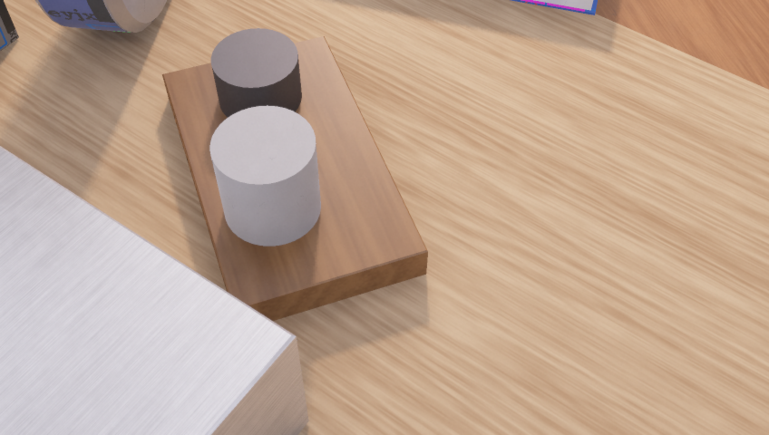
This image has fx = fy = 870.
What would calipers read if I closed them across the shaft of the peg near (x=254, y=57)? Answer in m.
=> 0.030 m.
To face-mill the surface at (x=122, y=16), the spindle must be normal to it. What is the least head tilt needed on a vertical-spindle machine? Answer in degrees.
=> 73°.
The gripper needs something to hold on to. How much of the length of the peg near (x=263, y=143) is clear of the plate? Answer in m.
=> 0.031 m.
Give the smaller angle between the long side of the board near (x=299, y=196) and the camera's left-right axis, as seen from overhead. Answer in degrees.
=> 70°.
